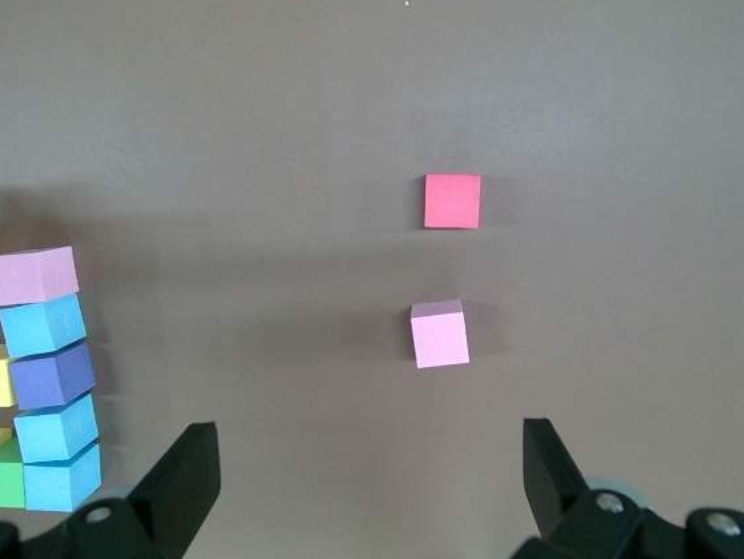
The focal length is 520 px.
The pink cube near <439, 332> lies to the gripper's right.
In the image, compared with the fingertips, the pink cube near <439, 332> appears higher.
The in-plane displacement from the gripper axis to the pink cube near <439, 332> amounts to 5.3 centimeters right and 9.4 centimeters down.
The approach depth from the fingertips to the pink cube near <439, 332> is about 41.6 centimeters.
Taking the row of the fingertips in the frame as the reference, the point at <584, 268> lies above it.
